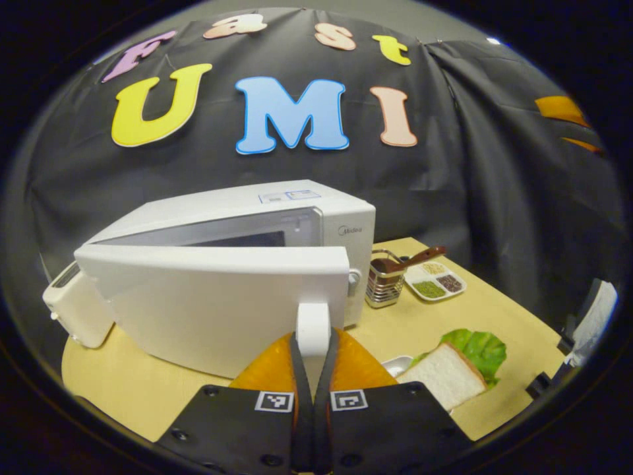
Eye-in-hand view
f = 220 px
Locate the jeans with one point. I'd need a view that shows the jeans, and this one doesn't.
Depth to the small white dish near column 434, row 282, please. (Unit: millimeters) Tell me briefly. About 480 mm from the camera.
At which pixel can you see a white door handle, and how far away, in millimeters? column 313, row 323, 123 mm
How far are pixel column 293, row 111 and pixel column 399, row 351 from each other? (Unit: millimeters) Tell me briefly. Best guess: 738 mm.
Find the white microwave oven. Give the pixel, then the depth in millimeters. column 260, row 218, 250 mm
